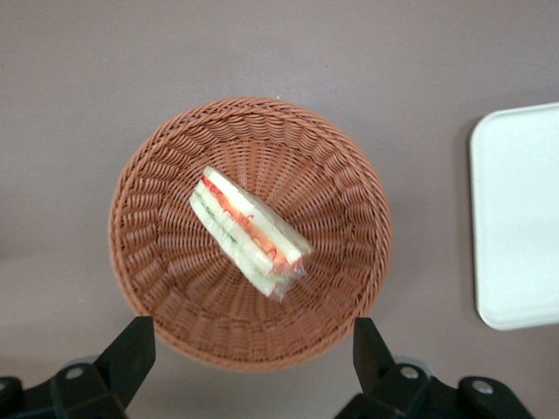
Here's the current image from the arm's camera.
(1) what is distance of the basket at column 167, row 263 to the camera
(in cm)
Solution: Approx. 39.9 centimeters
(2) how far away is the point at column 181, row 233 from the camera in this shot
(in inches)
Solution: Approx. 15.2 inches
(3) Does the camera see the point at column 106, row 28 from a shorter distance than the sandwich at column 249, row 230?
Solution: No
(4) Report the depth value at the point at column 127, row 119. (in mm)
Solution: Approx. 380 millimeters
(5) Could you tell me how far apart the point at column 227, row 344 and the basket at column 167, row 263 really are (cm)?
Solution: Approx. 11.8 centimeters
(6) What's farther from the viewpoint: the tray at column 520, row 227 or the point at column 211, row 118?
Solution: The tray at column 520, row 227
